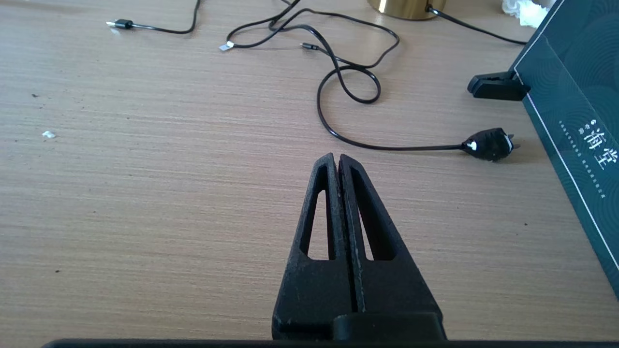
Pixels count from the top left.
Report the depth value at pixel column 457, row 108. Use inches.
13.5 inches
Distance of pixel column 585, row 223 from camera < 4.2 inches?
No
Is the gap between the camera and pixel column 58, row 224 smaller than 20 inches?
Yes
Where along the depth axis is pixel column 420, row 134, counting from the camera (inches)?
12.5 inches
Tell me the distance between pixel column 585, row 223 and pixel column 494, row 57. Use inches.
9.3 inches
Please identify which of pixel column 79, row 259 and pixel column 175, row 60 is nearest the camera.
Pixel column 79, row 259
Report the depth value at pixel column 494, row 57. Use inches.
15.7 inches
